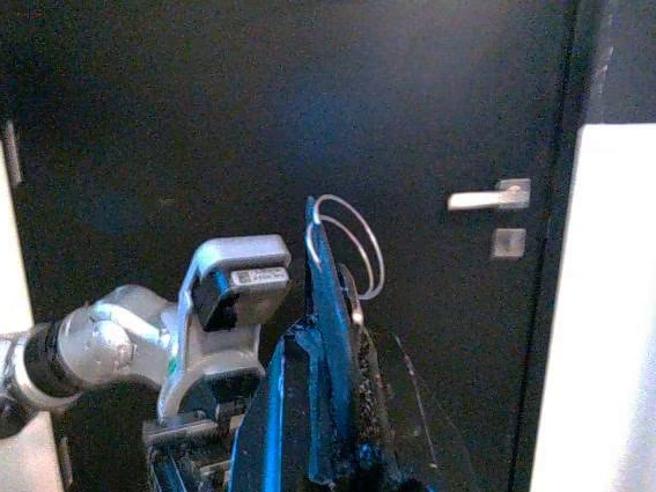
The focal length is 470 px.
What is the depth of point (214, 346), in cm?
22.6
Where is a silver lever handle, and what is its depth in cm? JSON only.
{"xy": [510, 196], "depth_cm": 81.0}
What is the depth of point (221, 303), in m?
0.209
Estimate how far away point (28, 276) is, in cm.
101.6
